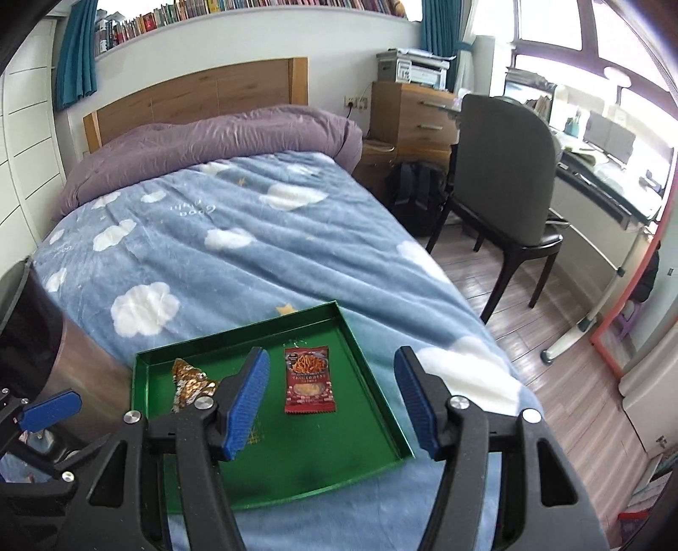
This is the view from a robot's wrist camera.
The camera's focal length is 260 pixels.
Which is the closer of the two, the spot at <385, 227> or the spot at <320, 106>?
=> the spot at <385, 227>
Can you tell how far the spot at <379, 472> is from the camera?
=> 19.5 cm
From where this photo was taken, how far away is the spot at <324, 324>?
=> 35.4 cm
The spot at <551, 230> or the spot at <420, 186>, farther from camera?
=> the spot at <420, 186>
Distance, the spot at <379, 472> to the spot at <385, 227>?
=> 46.9 cm
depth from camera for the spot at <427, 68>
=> 114.4 cm
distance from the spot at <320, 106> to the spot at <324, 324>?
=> 163.8 cm
